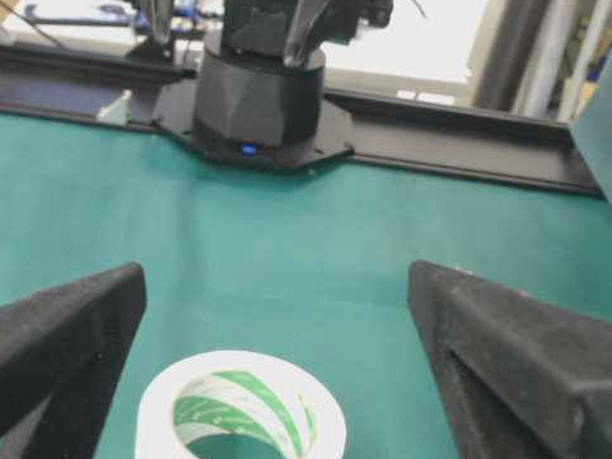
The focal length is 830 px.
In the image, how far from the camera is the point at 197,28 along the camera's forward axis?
53.56 inches

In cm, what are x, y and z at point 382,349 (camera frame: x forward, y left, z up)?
(60.8, -5.6, -8.8)

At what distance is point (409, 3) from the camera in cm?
184.7

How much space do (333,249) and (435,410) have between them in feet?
0.665

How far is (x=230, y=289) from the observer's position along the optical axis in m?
0.635

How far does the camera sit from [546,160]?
1.021 metres

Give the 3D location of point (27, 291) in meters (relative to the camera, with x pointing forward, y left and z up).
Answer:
(0.579, 0.196, -0.044)

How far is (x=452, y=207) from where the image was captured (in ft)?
2.781

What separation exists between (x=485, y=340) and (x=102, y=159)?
70.4 cm

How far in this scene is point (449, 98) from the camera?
1.440 metres

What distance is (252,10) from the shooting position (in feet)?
2.679

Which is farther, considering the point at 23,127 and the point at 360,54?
the point at 360,54

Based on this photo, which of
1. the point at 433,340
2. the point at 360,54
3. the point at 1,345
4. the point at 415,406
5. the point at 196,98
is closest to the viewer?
the point at 1,345

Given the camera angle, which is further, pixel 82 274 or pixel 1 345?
pixel 82 274

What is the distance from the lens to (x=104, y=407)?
5.27 inches

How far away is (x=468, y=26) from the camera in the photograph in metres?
3.330

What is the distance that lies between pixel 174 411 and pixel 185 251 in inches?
8.83

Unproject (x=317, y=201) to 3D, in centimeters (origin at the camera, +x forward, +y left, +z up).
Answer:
(79.6, -1.1, 2.7)

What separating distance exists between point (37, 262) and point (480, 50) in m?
3.073

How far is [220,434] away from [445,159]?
0.547m

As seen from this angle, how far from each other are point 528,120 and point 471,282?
100.5cm

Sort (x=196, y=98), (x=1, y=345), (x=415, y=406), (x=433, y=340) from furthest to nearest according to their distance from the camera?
(x=196, y=98) → (x=415, y=406) → (x=433, y=340) → (x=1, y=345)
